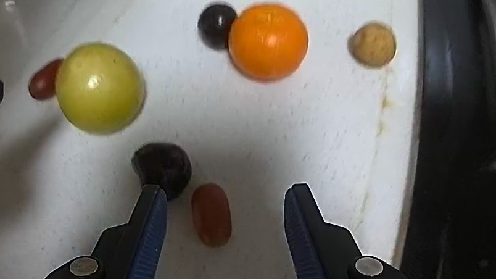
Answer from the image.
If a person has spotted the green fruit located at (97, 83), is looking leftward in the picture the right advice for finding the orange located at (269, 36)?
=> No.
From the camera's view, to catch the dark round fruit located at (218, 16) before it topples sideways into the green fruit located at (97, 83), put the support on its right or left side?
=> Left.
